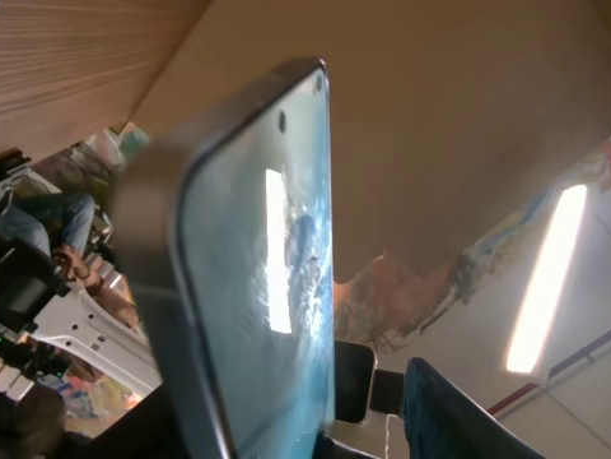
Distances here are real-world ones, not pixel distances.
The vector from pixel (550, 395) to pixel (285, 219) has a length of 3383 mm.
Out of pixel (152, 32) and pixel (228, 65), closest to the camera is pixel (152, 32).
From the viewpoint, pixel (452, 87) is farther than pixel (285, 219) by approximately 728 mm.
